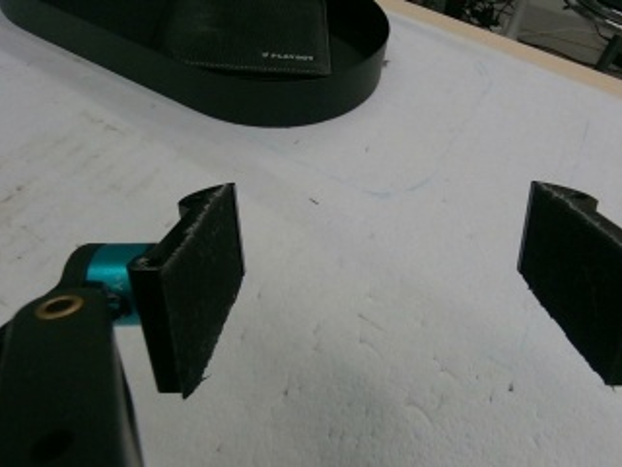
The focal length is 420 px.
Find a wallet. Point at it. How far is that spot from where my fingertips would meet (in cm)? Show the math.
Where the fingertips would meet: at (380, 257), depth: about 11.2 cm
Wallet: at (247, 37), depth: about 27.2 cm
Ahead = object depth - fingertip depth = 27.2 - 11.2 = 16.0 cm
Right of the fingertips: about -7.3 cm
Down from the fingertips: about -13.3 cm
Distance = sqrt(ahead^2 + right^2 + down^2) = sqrt(16.0^2 + (-7.3)^2 + (-13.3)^2) = 22.0 cm
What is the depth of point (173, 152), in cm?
22.2
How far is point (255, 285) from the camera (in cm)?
17.7
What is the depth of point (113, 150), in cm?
21.7
